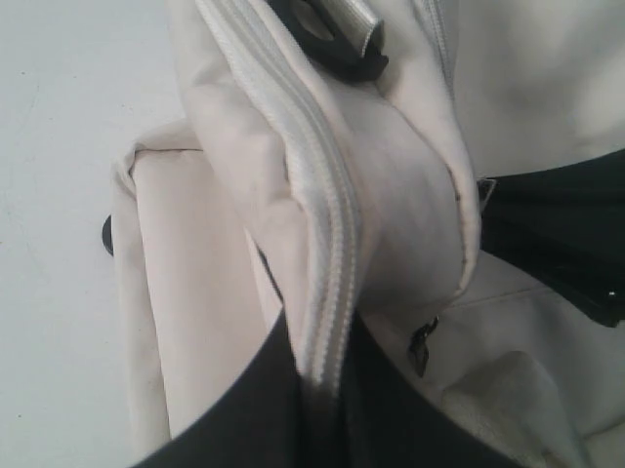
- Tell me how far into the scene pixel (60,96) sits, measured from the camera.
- approximately 29.3 cm
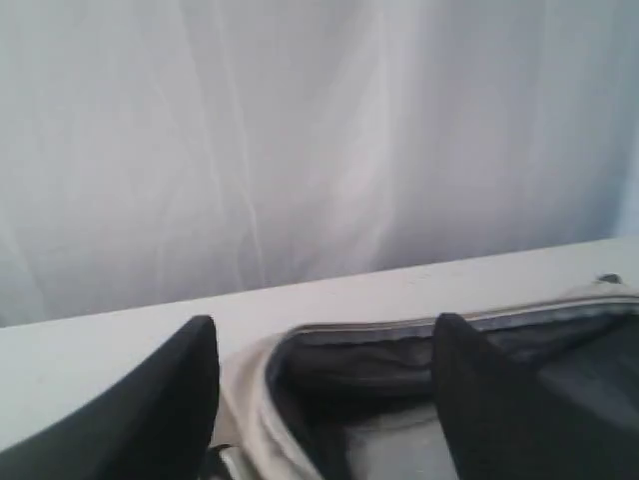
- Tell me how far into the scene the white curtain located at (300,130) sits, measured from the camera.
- approximately 68.4 cm
